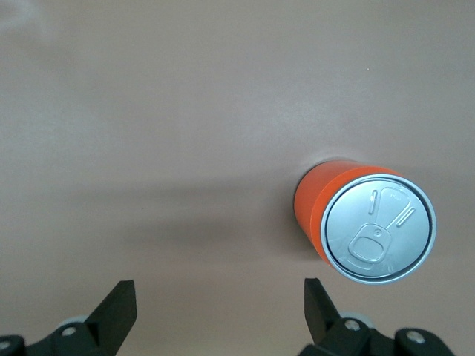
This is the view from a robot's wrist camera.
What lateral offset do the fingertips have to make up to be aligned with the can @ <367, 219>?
To line the gripper up with the can @ <367, 219>, it needs to move 7.7 inches to the right.
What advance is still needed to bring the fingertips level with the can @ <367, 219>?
Looking down the gripper's axis, the fingertips are behind the can @ <367, 219> by 9.6 inches.
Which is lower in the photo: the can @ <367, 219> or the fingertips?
In the photo, the fingertips appear lower than the can @ <367, 219>.
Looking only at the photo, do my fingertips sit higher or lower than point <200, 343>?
In the photo, the fingertips appear higher than point <200, 343>.
